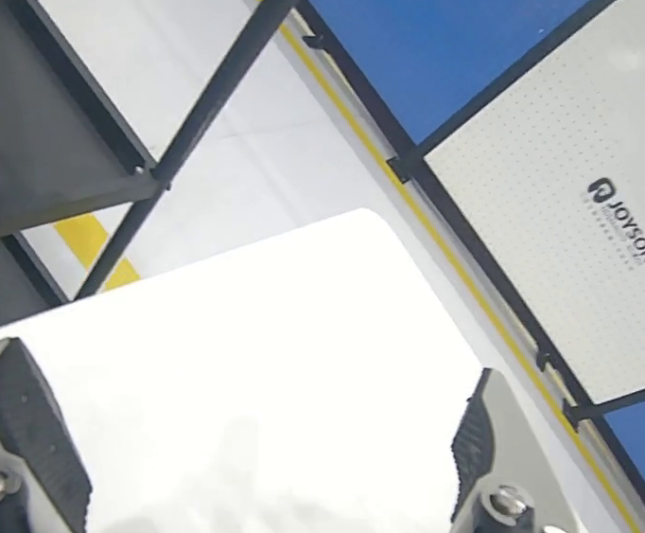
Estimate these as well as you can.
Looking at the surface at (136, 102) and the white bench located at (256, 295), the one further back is the surface at (136, 102).
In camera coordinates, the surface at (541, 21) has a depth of 1.9 m.
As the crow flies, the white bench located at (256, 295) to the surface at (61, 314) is 0.1 m.
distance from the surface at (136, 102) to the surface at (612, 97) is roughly 1.7 m
